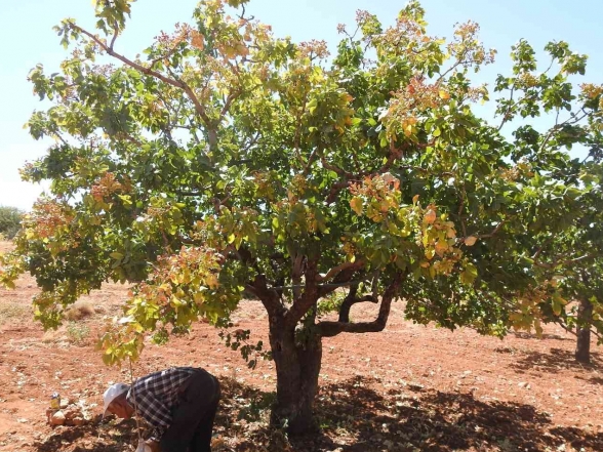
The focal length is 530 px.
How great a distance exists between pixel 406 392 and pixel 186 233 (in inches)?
208

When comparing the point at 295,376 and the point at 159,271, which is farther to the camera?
the point at 295,376

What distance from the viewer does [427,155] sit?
4.84 m

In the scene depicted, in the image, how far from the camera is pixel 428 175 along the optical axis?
15.9 feet

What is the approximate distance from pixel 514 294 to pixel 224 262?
8.86 feet

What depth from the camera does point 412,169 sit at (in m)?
4.99

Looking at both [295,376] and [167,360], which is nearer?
[295,376]

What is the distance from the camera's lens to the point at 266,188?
4.70 meters

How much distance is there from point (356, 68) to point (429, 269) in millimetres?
2843

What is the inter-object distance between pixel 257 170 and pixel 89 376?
5151 millimetres

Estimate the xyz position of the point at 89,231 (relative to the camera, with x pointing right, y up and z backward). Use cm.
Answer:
(-199, -5, -502)

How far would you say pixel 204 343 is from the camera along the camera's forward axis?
1144cm

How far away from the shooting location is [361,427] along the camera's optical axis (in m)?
6.95

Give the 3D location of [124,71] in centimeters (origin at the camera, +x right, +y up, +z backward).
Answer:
(-184, 161, -556)

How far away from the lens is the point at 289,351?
6553 mm

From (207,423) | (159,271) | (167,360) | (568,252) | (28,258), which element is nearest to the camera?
(159,271)

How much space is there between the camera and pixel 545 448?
21.1 ft

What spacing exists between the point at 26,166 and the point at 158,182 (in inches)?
81.7

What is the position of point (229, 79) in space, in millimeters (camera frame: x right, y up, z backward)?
(-789, 1605, -5817)

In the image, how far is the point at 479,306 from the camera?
6.65 metres

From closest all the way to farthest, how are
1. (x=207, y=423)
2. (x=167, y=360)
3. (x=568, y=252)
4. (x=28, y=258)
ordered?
(x=207, y=423) < (x=28, y=258) < (x=568, y=252) < (x=167, y=360)

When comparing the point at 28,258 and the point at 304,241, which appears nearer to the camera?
the point at 304,241

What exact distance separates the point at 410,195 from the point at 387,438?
343cm
